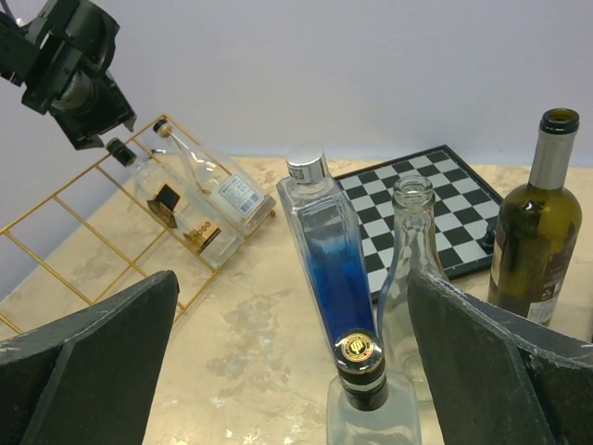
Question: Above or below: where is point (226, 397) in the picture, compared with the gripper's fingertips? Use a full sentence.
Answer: Point (226, 397) appears below the gripper's fingertips in the picture.

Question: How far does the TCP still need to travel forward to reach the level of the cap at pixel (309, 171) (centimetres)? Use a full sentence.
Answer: Counting only the direction the gripper points, the cap at pixel (309, 171) is ahead of the jaw tips by 18cm.

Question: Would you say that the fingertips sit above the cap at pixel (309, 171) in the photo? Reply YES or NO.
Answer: NO.

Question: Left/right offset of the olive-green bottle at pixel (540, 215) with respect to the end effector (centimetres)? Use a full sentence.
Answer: The lateral offset of the olive-green bottle at pixel (540, 215) from the gripper fingertips is 24cm to the right.

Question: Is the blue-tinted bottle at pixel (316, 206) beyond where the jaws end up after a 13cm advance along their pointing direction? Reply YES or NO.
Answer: YES

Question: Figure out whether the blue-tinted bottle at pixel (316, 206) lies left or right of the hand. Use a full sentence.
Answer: To grasp the blue-tinted bottle at pixel (316, 206), the jaws have to slide right.

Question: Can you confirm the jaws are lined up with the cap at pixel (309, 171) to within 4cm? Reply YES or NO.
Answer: NO

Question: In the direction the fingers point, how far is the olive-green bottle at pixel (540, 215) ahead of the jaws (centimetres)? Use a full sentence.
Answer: Counting only the direction the gripper points, the olive-green bottle at pixel (540, 215) is ahead of the jaw tips by 19cm.

